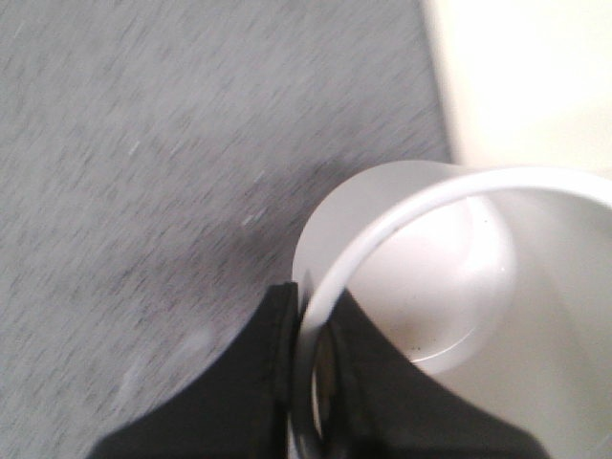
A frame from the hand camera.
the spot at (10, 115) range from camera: 29.0 centimeters
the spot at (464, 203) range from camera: 17.6 centimeters
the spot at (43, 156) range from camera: 28.5 centimeters
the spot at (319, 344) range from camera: 10.0 centimeters
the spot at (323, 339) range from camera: 9.8 centimeters
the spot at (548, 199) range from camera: 14.0 centimeters
